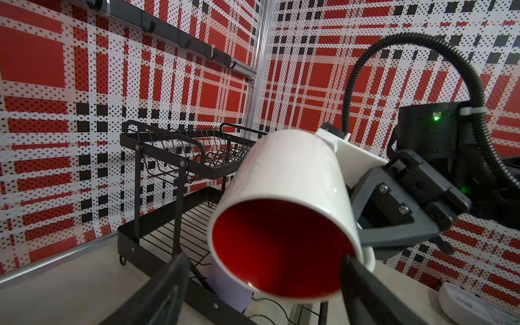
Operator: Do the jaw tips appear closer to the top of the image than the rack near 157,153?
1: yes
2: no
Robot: 2: no
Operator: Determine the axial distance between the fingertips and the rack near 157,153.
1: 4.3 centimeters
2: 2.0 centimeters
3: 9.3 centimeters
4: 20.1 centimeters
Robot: 4: 20.1 centimeters
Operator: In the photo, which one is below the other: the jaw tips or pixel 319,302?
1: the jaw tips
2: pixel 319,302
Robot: 2: pixel 319,302
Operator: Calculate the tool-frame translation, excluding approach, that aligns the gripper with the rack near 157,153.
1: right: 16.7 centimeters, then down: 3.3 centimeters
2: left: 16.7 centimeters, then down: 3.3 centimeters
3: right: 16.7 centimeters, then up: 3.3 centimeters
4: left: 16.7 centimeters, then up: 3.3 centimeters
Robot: 2: left: 16.7 centimeters, then down: 3.3 centimeters
